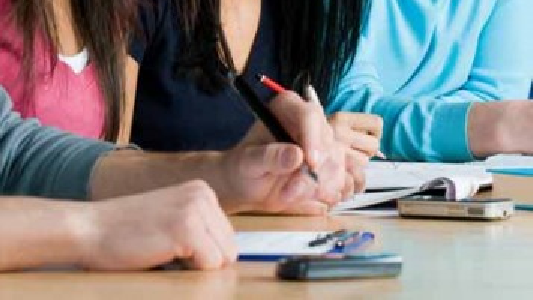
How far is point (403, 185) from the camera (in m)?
3.030
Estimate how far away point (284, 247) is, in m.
2.683
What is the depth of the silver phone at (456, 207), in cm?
290.1
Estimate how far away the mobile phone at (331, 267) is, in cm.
238.4
